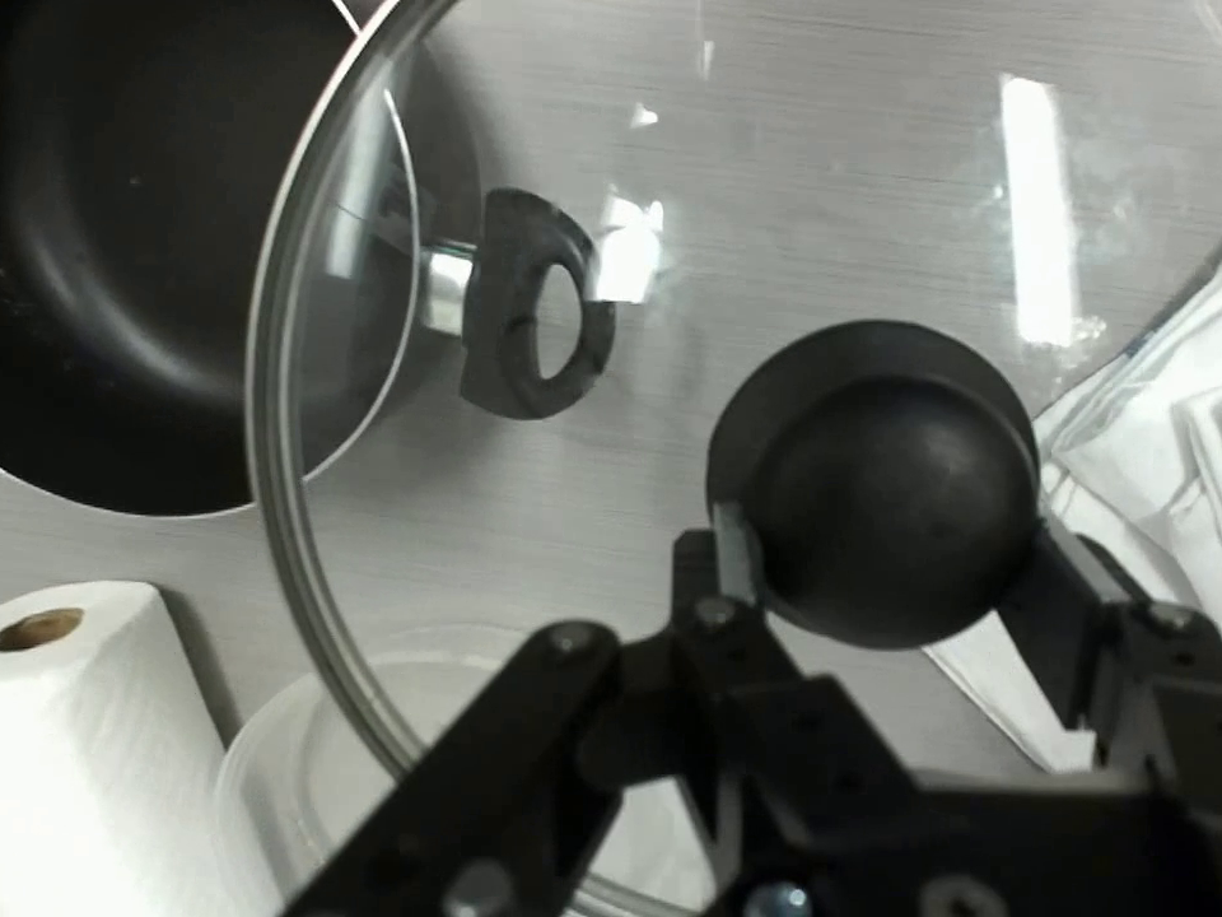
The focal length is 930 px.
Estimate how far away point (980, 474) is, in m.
0.152
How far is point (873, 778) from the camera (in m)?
0.088
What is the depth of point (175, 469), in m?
0.413
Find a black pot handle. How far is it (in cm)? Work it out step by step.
Location: (532, 240)
Edges: (534, 418), (544, 200)
Apparent span = sqrt((544 - 534)**2 + (418 - 200)**2) = 218 px
True span ~ 7.8 cm
Distance from the camera = focal length * true span / apparent span = 930 * 7.8 / 218 = 33.3 cm
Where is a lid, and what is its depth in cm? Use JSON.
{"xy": [1002, 173], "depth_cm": 40.2}
